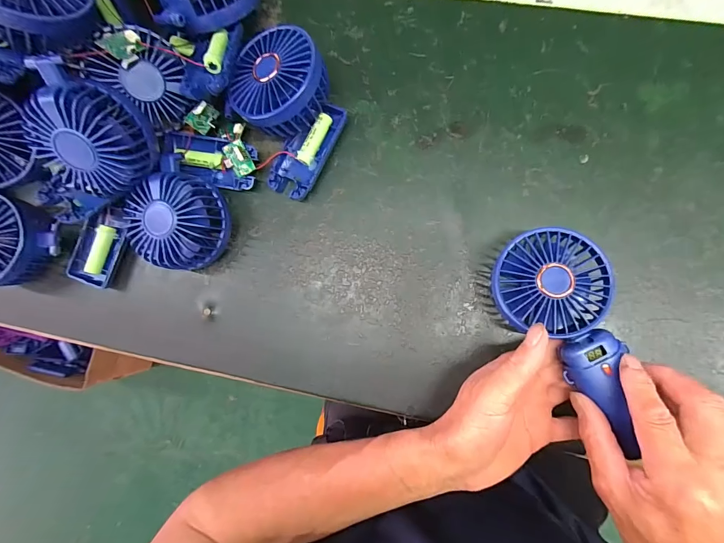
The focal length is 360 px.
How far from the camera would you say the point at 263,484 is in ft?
0.971

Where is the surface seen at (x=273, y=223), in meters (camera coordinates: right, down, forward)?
(-0.086, -0.046, 0.354)

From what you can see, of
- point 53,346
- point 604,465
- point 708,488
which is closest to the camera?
point 708,488

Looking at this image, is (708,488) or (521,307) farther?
(521,307)

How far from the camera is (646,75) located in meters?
0.322

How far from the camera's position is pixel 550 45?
1.100 ft

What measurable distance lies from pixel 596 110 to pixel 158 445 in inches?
51.86

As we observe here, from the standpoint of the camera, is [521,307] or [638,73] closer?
[521,307]

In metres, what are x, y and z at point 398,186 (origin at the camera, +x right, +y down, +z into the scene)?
(0.035, -0.080, 0.342)

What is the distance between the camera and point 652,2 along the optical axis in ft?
1.068

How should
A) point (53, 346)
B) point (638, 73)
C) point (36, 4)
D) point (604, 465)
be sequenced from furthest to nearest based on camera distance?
point (53, 346) > point (638, 73) > point (36, 4) > point (604, 465)

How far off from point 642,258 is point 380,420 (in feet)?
1.009

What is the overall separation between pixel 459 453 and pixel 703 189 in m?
0.308

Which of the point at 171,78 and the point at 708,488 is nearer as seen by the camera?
the point at 708,488

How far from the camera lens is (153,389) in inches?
42.83

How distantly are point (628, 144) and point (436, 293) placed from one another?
0.713 feet

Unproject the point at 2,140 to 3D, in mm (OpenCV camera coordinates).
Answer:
(-326, -118, 335)

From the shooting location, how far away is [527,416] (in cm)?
28.4

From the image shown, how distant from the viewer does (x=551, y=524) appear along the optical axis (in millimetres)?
356

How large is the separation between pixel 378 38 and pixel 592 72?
0.664 feet

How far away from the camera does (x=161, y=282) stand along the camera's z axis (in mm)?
361

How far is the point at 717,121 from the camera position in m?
0.310

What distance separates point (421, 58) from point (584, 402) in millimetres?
334
